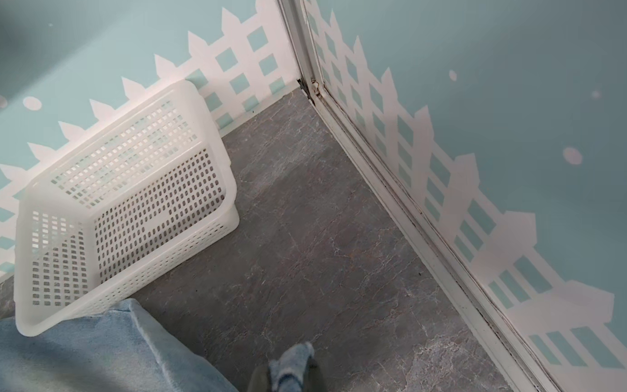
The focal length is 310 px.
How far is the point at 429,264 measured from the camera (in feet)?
1.315

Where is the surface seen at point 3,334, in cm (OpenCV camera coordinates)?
(-51.1, 21.2, 43.9)

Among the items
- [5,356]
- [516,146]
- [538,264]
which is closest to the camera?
[516,146]

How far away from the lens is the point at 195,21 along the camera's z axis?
1.486 ft

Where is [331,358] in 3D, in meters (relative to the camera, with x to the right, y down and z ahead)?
(0.021, 0.186, 0.365)

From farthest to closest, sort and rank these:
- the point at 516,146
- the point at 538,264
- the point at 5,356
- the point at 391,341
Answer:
1. the point at 5,356
2. the point at 391,341
3. the point at 538,264
4. the point at 516,146

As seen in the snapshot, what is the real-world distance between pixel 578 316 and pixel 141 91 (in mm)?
582

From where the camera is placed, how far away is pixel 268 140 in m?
0.543

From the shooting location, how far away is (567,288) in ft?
0.796

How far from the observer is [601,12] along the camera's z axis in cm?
13.8

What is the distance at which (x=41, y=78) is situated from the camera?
1.309ft

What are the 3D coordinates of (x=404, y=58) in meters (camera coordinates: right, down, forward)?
(0.080, -0.114, 0.294)

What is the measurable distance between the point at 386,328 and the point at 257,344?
16.7cm

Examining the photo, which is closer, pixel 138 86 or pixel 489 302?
pixel 489 302

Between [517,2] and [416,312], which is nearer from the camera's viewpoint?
[517,2]

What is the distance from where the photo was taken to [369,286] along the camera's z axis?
39.5 centimetres

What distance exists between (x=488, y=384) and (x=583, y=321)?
0.127m

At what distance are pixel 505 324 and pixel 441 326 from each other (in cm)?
7.5

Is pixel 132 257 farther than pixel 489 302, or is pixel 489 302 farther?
pixel 132 257

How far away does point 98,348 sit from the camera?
40.8 centimetres

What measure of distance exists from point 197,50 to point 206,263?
1.025ft

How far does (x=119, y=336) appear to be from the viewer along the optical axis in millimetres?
408

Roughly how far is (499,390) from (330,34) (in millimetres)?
447
